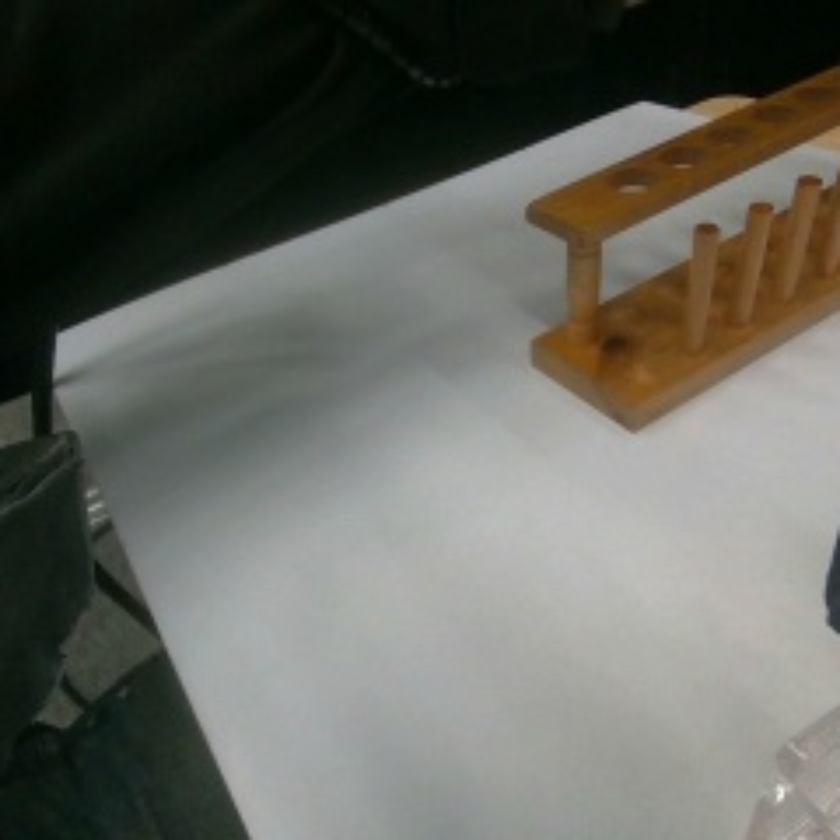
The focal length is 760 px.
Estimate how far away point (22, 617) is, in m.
0.074
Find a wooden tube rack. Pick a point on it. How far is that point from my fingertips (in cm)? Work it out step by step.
Where the fingertips would meet: pixel (440, 463), depth ≈ 11.2 cm
Wooden tube rack: pixel (642, 348), depth ≈ 34.4 cm
Forward = object depth − fingertip depth = 34.4 − 11.2 = 23.2 cm
Right of the fingertips ≈ 10.9 cm
Down from the fingertips ≈ -3.8 cm
Distance = √(forward² + right² + down²) = √(23.2² + 10.9² + (-3.8)²) = 25.9 cm
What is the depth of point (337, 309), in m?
0.441
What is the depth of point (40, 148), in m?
0.258
